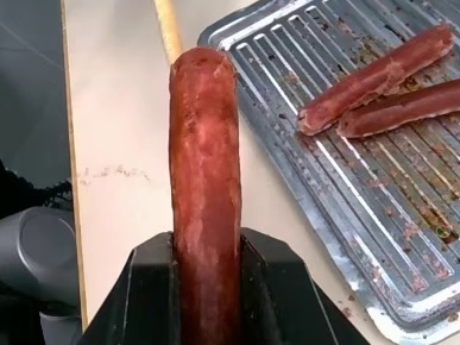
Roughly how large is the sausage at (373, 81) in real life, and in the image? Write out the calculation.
Physical size ≈ 9.0 cm
Opposite edges: (299, 125), (452, 35)
Size in the image = sqrt((452 - 299)^2 + (125 - 35)^2) = 178 px
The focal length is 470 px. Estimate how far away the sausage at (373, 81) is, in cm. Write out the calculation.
Distance from the camera = focal length * physical size / size in the image = 470 * 9.0 / 178 = 23.8 cm
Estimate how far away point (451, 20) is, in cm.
24.7
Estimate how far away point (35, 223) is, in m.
0.422
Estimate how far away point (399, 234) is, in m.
0.214
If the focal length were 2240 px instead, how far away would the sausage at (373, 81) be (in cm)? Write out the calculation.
Distance from the camera = focal length * physical size / size in the image = 2240 * 9.0 / 178 = 113.3 cm
